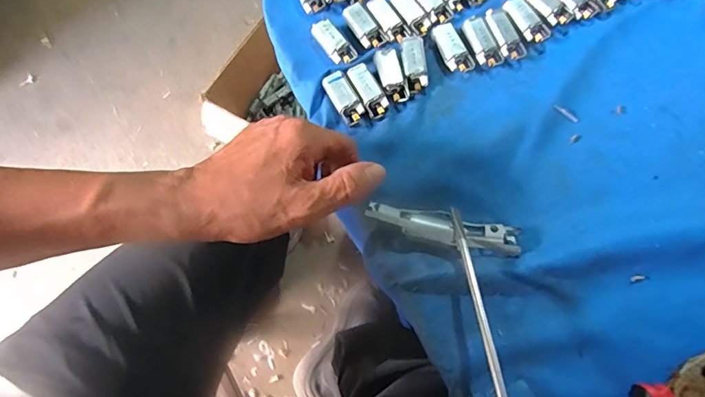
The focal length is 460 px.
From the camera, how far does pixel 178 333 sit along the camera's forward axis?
444 millimetres

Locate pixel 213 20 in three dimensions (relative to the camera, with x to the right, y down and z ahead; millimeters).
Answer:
(-373, -475, 1214)

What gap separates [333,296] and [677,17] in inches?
29.39

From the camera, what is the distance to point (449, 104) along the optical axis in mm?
380

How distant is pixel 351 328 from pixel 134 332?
42.8 centimetres

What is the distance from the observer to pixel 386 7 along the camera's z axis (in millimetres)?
398

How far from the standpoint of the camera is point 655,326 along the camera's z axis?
1.064ft

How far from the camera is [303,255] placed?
39.86 inches

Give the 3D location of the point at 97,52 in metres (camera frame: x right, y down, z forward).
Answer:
(-0.676, -0.387, 1.197)

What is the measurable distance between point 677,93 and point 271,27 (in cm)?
34.6

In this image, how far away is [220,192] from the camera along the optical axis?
0.872 feet

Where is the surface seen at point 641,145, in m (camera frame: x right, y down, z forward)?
(0.226, -0.041, 0.365)

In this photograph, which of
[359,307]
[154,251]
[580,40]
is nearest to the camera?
[580,40]

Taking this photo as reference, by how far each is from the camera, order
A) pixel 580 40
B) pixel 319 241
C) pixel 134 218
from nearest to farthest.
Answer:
1. pixel 134 218
2. pixel 580 40
3. pixel 319 241

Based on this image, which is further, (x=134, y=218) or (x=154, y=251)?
(x=154, y=251)

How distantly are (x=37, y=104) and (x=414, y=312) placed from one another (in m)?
1.202

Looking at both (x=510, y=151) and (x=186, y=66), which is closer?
(x=510, y=151)

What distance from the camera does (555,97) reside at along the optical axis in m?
0.374

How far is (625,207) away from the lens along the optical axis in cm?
34.2

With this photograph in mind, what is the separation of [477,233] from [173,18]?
3.906 ft

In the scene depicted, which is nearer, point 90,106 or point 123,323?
point 123,323

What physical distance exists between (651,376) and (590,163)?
15.3 centimetres

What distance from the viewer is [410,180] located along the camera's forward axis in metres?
0.346
